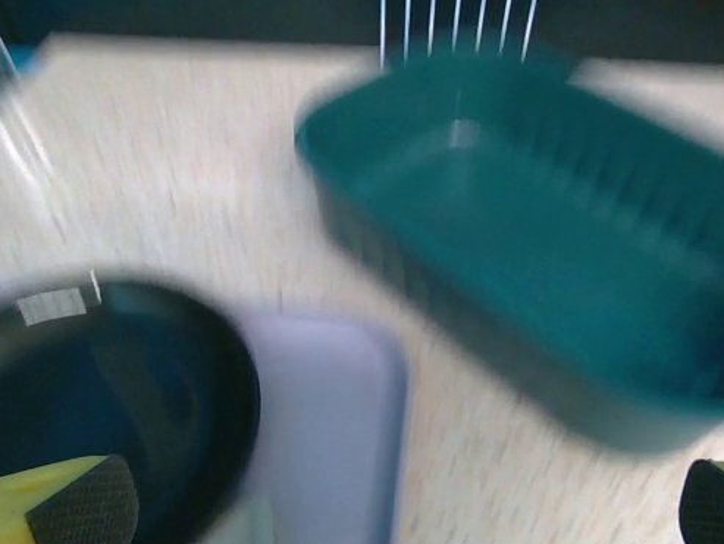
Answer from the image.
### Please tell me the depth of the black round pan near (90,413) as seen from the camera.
24.4cm.

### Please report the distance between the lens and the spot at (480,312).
It's about 22.7cm away.

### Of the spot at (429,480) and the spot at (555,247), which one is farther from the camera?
The spot at (555,247), I'd say.

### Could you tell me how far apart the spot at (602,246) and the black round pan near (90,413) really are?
They're about 26.7cm apart.

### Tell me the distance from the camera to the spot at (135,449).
Looks like 23.0cm.

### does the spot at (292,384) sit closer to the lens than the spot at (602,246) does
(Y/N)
Y

